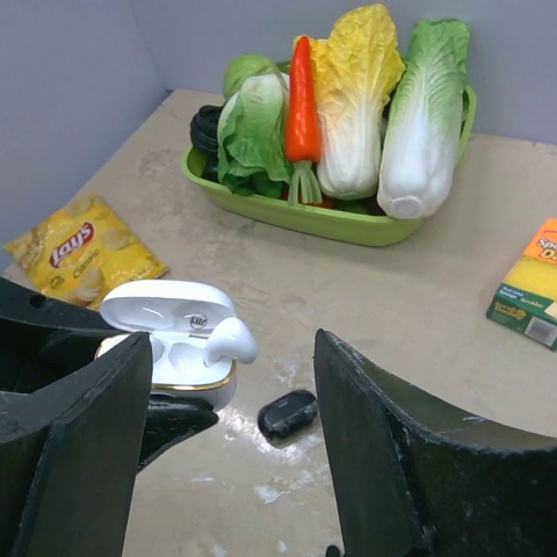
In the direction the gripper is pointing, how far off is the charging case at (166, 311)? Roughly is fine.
Approx. 2 cm

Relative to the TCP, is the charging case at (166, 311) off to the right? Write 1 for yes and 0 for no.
0

